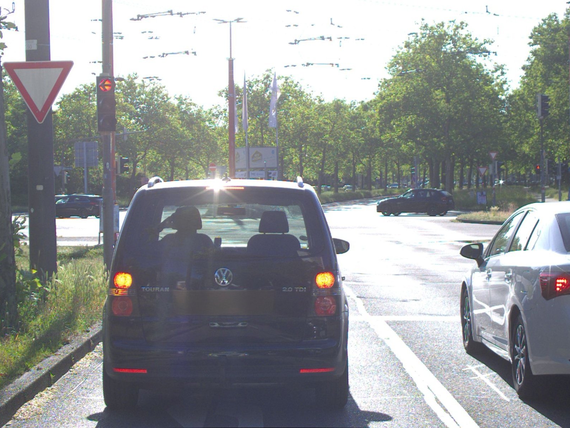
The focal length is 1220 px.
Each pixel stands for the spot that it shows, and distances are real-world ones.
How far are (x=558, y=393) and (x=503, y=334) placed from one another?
145 centimetres

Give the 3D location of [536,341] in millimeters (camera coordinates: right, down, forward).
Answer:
(1808, 910, 8809)

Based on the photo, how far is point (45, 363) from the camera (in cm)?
1002

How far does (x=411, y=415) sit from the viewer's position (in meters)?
8.47

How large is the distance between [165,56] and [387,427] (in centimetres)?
2602

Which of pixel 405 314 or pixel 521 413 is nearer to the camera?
pixel 521 413

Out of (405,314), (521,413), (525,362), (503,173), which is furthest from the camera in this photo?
(503,173)

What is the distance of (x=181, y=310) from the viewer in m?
8.02

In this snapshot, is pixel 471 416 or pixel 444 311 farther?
pixel 444 311

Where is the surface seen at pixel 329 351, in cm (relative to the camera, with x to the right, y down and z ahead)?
(29, 89, 797)

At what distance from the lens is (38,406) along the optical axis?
862 centimetres

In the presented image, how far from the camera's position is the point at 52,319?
41.8 ft

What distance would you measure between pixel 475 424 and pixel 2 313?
212 inches

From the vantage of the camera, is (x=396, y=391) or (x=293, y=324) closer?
(x=293, y=324)

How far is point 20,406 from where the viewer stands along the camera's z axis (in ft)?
27.2

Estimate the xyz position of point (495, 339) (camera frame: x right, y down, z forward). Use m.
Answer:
(1.87, 1.11, 10.88)

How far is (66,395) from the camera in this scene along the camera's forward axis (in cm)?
928

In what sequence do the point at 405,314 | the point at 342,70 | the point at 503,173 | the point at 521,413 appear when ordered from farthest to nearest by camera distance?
the point at 503,173, the point at 342,70, the point at 405,314, the point at 521,413

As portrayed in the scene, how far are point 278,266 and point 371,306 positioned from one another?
29.1 ft

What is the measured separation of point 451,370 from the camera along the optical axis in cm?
1067

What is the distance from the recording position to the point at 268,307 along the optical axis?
8.09m

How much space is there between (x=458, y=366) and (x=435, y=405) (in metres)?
2.12

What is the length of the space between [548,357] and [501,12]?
27.0m
